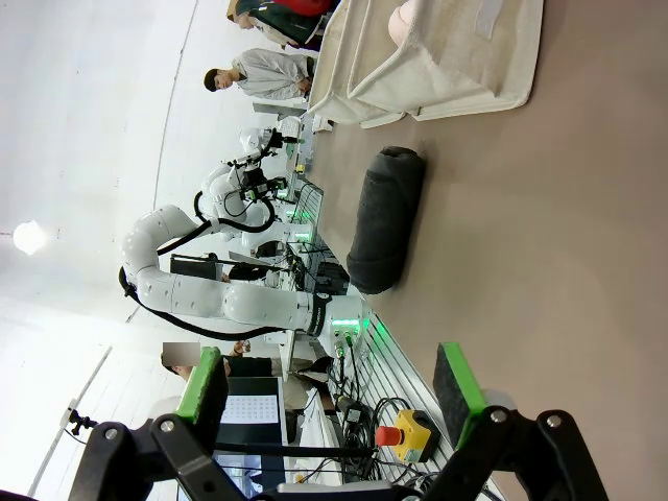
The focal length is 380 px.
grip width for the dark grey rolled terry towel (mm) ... 81
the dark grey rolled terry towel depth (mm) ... 506
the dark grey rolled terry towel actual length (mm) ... 214
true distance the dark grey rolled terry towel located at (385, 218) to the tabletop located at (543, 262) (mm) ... 257
